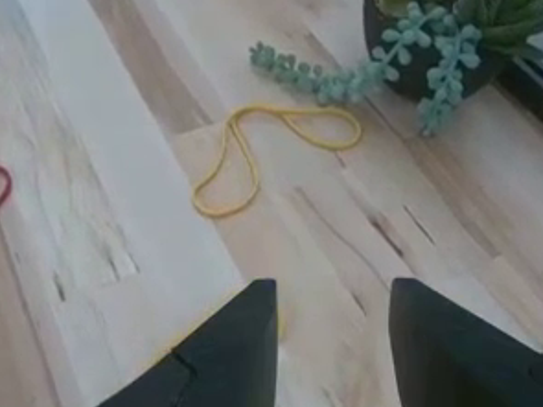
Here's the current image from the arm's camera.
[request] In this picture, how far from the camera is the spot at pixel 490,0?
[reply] Depth: 12.3 in.
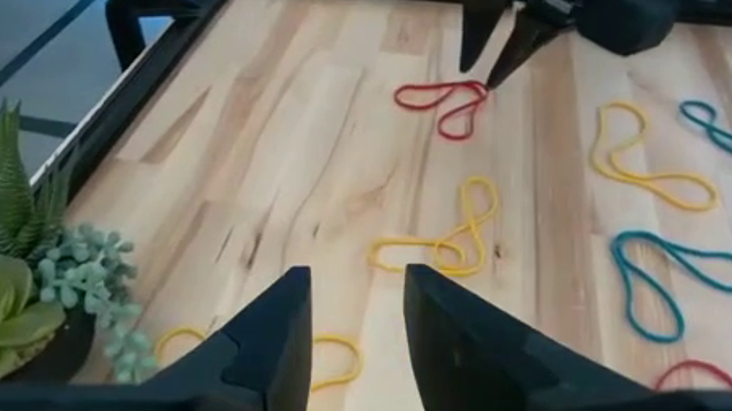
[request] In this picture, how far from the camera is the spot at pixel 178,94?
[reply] Depth: 17.7 in.
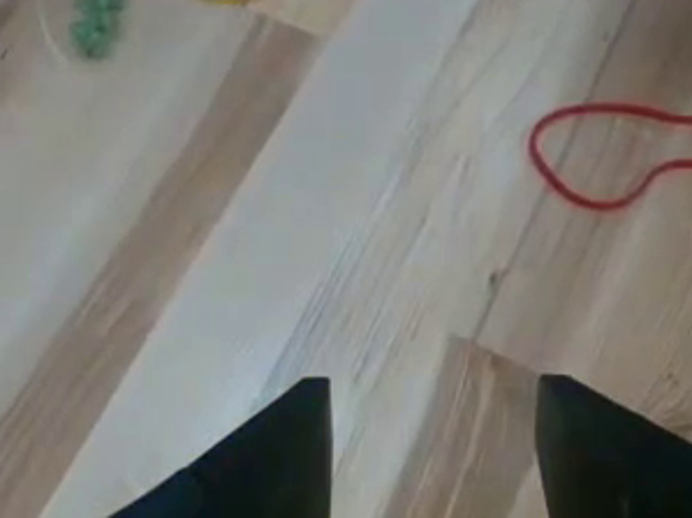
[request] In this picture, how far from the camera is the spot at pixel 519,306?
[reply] Depth: 9.8 in.
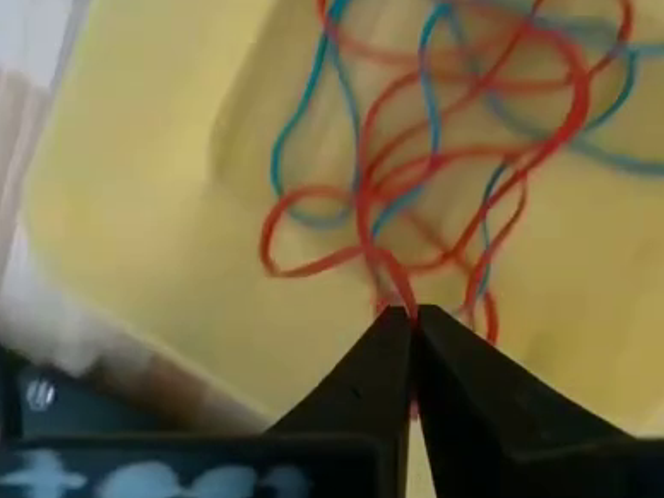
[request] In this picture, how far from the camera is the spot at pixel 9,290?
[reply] Depth: 8.5 in.
